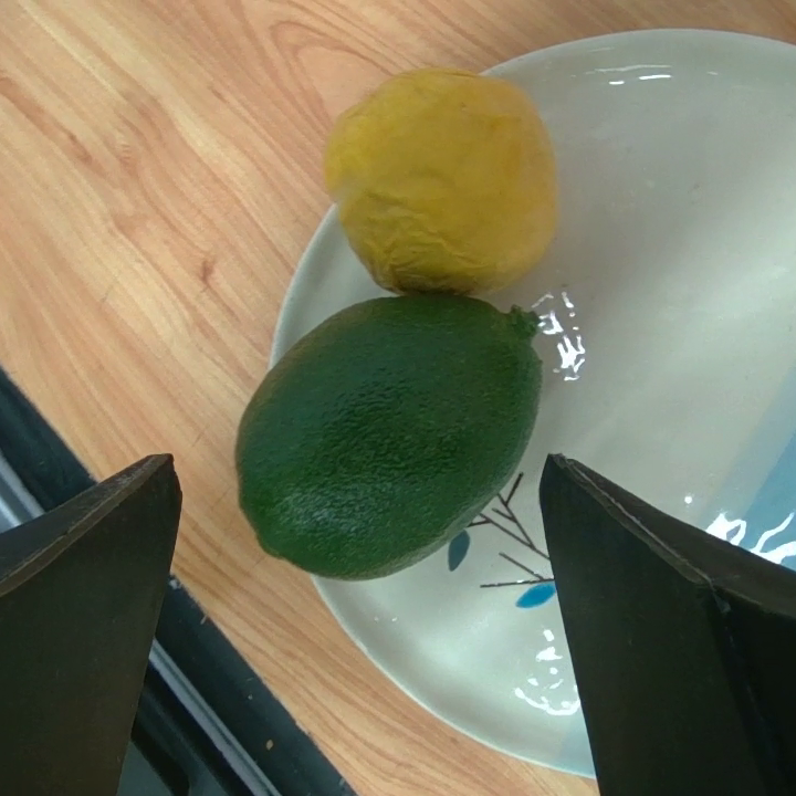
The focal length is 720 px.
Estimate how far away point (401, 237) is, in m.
0.165
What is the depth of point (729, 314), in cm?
19.4
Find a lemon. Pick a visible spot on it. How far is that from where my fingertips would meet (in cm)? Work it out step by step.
Where the fingertips would meet: pixel (357, 477), depth ≈ 14.9 cm
Lemon: pixel (439, 179), depth ≈ 16.1 cm
Ahead = object depth − fingertip depth = 16.1 − 14.9 = 1.2 cm
Right of the fingertips ≈ 1.9 cm
Down from the fingertips ≈ -6.6 cm
Straight-line distance = √(ahead² + right² + down²) = √(1.2² + 1.9² + (-6.6)²) = 7.0 cm
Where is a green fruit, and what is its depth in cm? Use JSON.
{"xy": [389, 435], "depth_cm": 16.0}
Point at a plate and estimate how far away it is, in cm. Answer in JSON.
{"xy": [758, 249], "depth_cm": 19.1}
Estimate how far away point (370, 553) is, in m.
0.170
